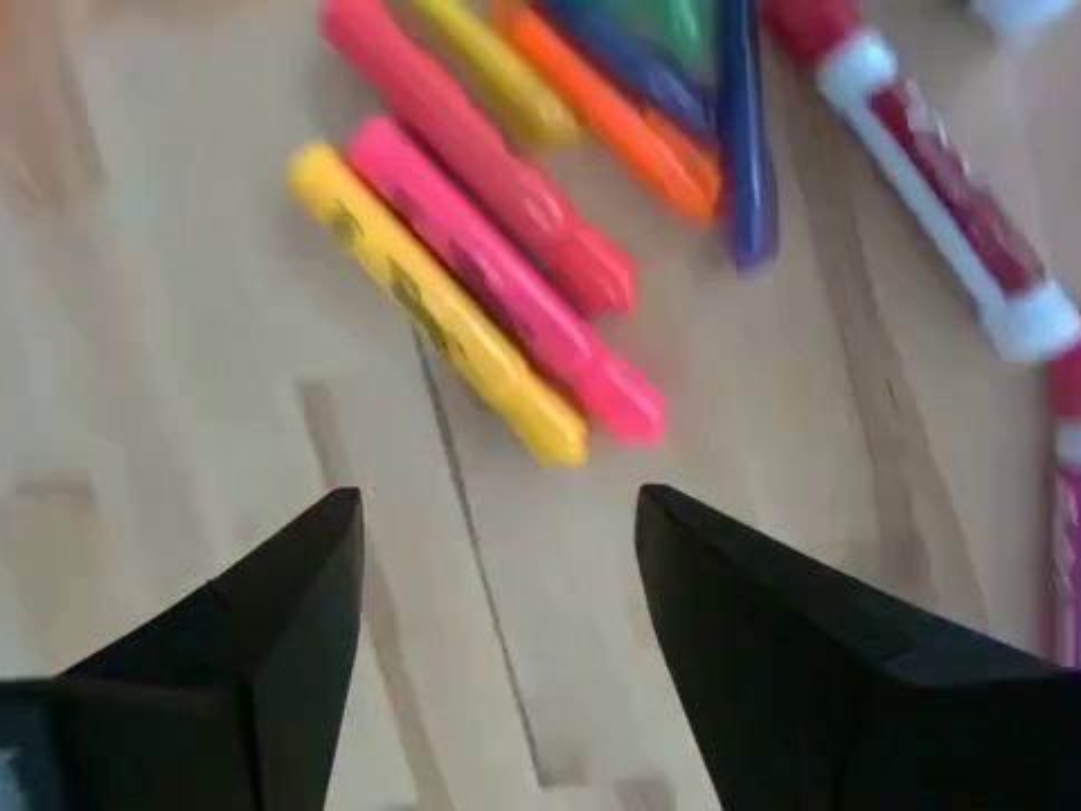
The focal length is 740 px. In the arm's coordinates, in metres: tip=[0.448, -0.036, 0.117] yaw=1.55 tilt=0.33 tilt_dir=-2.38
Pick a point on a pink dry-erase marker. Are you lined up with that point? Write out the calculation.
Pink dry-erase marker: at (615, 393)
Spot straight below the gripper: (566, 418)
Error right in the picture ≈ 0.013 m
Error up in the picture ≈ 0.008 m
Picture right, in the arm's axes = (cos(yaw), sin(yaw)) = (cos(1.55), sin(1.55)) = (0.021, 1.000)
Picture up, in the arm's axes = (-sin(yaw), cos(yaw)) = (-1.000, 0.021)
Move = error right × picture right + error up × picture up = 0.013 × (0.021, 1.000) + 0.008 × (-1.000, 0.021) = (-0.008, 0.013) m
Target = tip + move = (0.448, -0.036) + (-0.008, 0.013) = (0.440, -0.023) m
Distance to move = √((-0.008)² + 0.013²) = 0.015 m
Lined up (within 0.02 m)? 0.015 < 0.02, so yes
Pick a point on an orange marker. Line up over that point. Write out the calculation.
Orange marker: at (669, 161)
Spot straight below the gripper: (566, 418)
Error right in the picture ≈ 0.025 m
Error up in the picture ≈ 0.073 m
Picture right, in the arm's axes = (cos(yaw), sin(yaw)) = (cos(1.55), sin(1.55)) = (0.021, 1.000)
Picture up, in the arm's axes = (-sin(yaw), cos(yaw)) = (-1.000, 0.021)
Move = error right × picture right + error up × picture up = 0.025 × (0.021, 1.000) + 0.073 × (-1.000, 0.021) = (-0.072, 0.027) m
Target = tip + move = (0.448, -0.036) + (-0.072, 0.027) = (0.376, -0.009) m
Distance to move = √((-0.072)² + 0.027²) = 0.077 m
Lined up already (within 0.02 m)? 0.077 ≥ 0.02, so no
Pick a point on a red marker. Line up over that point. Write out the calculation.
Red marker: at (1030, 318)
Spot straight below the gripper: (566, 418)
Error right in the picture ≈ 0.115 m
Error up in the picture ≈ 0.030 m
Picture right, in the arm's axes = (cos(yaw), sin(yaw)) = (cos(1.55), sin(1.55)) = (0.021, 1.000)
Picture up, in the arm's axes = (-sin(yaw), cos(yaw)) = (-1.000, 0.021)
Move = error right × picture right + error up × picture up = 0.115 × (0.021, 1.000) + 0.030 × (-1.000, 0.021) = (-0.028, 0.116) m
Target = tip + move = (0.448, -0.036) + (-0.028, 0.116) = (0.420, 0.080) m
Distance to move = √((-0.028)² + 0.116²) = 0.119 m
Lined up already (within 0.02 m)? 0.119 ≥ 0.02, so no
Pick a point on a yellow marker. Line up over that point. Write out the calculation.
Yellow marker: at (329, 190)
Spot straight below the gripper: (566, 418)
Error right in the picture ≈ -0.070 m
Error up in the picture ≈ 0.066 m
Picture right, in the arm's axes = (cos(yaw), sin(yaw)) = (cos(1.55), sin(1.55)) = (0.021, 1.000)
Picture up, in the arm's axes = (-sin(yaw), cos(yaw)) = (-1.000, 0.021)
Move = error right × picture right + error up × picture up = -0.070 × (0.021, 1.000) + 0.066 × (-1.000, 0.021) = (-0.067, -0.069) m
Target = tip + move = (0.448, -0.036) + (-0.067, -0.069) = (0.381, -0.105) m
Distance to move = √((-0.067)² + (-0.069)²) = 0.096 m
Lined up already (within 0.02 m)? 0.096 ≥ 0.02, so no
